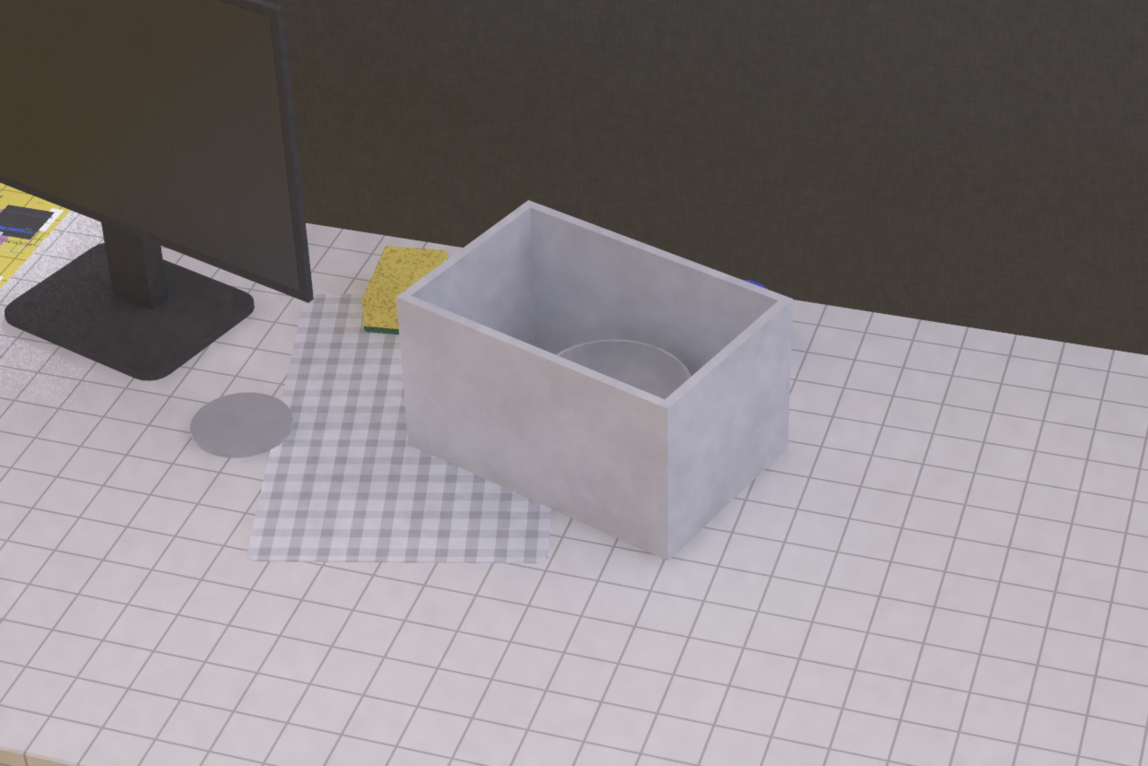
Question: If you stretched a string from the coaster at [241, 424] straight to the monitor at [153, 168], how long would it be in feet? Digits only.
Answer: 0.9

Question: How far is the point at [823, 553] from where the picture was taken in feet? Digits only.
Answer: 7.1

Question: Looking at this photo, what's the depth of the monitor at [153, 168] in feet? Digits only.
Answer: 7.7

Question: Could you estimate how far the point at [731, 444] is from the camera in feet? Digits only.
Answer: 7.2

